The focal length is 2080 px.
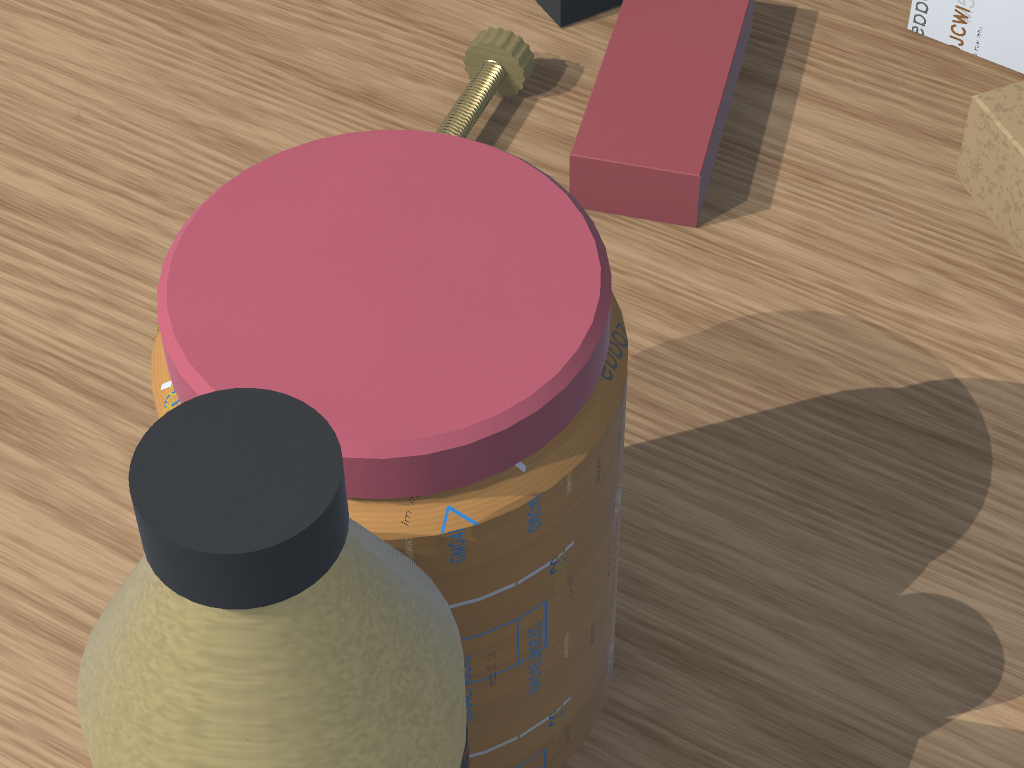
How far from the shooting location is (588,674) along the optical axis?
432mm

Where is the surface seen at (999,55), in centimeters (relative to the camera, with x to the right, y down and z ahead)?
(14.1, -9.5, 60.2)

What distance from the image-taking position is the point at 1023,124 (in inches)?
21.36

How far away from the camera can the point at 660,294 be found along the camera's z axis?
54.6 cm

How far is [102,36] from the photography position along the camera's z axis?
0.618m

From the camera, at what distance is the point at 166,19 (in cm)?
62.2

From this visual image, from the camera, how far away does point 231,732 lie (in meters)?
0.303

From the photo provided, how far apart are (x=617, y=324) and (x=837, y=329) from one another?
158 millimetres

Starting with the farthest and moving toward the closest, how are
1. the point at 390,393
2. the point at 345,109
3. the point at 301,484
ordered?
the point at 345,109
the point at 390,393
the point at 301,484

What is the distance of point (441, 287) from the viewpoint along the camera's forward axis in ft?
1.226

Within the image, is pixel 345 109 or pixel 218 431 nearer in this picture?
pixel 218 431

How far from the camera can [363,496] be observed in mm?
358

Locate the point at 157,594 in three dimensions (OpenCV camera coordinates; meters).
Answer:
(-0.052, 0.031, 0.303)

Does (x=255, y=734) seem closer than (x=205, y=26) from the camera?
Yes

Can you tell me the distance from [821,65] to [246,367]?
294 millimetres

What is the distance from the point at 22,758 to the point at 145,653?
163 millimetres

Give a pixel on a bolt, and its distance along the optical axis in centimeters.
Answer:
(489, 76), 58.5 centimeters

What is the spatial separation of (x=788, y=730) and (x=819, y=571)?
44 millimetres
